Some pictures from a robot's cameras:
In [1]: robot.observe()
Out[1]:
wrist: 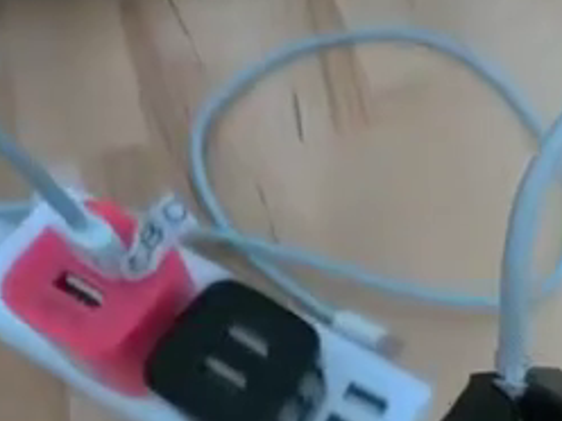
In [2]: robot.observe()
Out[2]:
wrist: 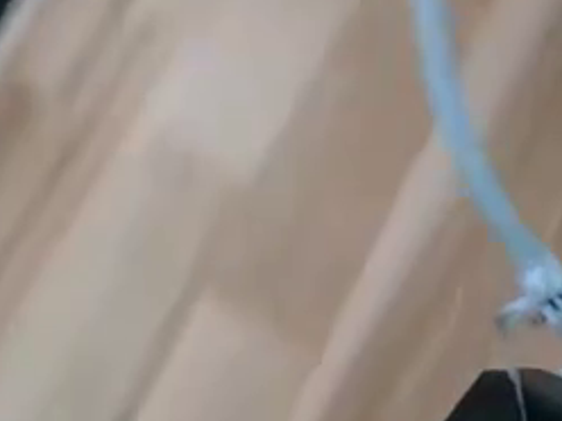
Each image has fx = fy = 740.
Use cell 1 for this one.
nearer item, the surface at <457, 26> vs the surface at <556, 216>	the surface at <556, 216>
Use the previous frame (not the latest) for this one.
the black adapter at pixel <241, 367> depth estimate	16.5 centimeters
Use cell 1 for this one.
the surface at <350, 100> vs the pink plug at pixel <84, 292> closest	the pink plug at pixel <84, 292>
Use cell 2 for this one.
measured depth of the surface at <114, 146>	26.6 centimeters
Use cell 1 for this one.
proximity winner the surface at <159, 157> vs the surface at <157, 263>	the surface at <157, 263>
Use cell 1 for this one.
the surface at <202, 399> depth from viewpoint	16.4 centimeters
